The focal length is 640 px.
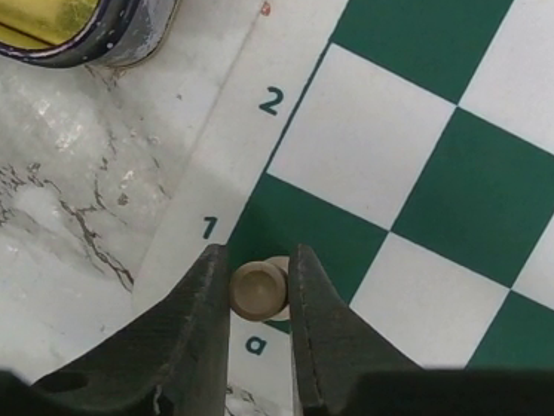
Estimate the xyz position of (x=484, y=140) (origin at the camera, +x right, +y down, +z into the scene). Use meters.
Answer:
(0.054, -0.018, 0.165)

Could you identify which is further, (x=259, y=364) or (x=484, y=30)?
(x=259, y=364)

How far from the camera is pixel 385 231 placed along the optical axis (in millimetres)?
170

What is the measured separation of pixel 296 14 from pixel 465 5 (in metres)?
0.04

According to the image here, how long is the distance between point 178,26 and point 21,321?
9.0 centimetres

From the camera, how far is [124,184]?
169 mm

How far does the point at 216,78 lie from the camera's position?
0.536ft

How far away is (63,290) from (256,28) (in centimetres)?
8.6

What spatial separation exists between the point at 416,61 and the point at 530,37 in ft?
0.10

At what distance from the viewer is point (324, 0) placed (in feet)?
0.52

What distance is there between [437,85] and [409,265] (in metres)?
0.05

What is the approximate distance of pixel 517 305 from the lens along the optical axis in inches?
6.86

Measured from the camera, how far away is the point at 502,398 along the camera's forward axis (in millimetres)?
34

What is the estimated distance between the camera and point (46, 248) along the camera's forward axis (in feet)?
0.57

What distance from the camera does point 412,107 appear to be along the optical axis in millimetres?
163

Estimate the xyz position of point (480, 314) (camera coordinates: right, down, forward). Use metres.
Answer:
(0.055, 0.029, 0.175)

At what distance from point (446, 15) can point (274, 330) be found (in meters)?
0.09

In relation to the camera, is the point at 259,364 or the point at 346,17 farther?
the point at 259,364

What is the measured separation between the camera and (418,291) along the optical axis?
6.83 inches

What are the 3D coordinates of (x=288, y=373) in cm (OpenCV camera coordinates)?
(0.3, 4.5, 17.9)
